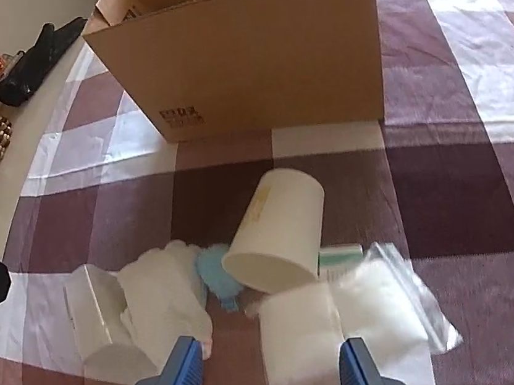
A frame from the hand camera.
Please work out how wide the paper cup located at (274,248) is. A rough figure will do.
Approximately 2 inches.
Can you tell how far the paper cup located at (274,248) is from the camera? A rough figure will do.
9 inches, roughly.
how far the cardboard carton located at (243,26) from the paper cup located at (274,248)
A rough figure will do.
Best guess: 7 inches.
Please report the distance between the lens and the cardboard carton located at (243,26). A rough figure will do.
I'd estimate 10 inches.
